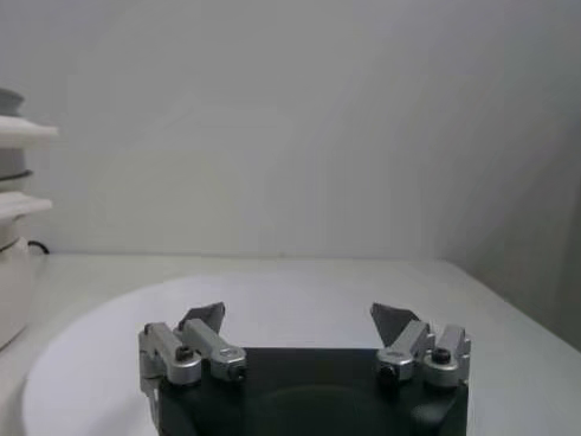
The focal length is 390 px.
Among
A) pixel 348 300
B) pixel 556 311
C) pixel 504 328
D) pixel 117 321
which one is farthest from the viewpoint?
pixel 556 311

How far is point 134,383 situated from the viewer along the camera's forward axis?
0.917 ft

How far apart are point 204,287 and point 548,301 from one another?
0.582 metres

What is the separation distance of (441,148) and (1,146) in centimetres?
55.4

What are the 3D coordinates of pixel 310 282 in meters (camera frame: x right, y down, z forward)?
(0.026, 0.087, 0.521)

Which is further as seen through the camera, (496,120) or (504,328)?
(496,120)

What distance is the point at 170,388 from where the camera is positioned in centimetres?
13.2

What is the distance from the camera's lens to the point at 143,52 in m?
0.562

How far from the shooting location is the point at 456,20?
0.563m

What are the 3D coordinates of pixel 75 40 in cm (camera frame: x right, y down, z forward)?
(-31.6, -25.9, 55.6)

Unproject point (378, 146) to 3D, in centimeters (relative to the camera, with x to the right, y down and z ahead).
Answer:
(13.4, -11.0, 59.8)

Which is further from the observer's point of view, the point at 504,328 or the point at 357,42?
the point at 357,42

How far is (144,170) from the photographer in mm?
595

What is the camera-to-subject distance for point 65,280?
49.8 cm

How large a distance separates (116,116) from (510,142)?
0.604 meters

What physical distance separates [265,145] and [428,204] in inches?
10.79

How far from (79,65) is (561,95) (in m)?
0.721

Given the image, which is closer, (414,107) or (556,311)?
(414,107)

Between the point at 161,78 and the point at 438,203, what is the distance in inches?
18.36

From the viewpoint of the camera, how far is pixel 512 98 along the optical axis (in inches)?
23.15

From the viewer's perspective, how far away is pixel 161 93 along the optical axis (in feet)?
1.881

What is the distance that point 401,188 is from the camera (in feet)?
2.011

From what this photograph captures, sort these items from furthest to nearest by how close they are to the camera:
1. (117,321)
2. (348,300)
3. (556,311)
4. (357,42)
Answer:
(556,311) > (357,42) > (348,300) > (117,321)
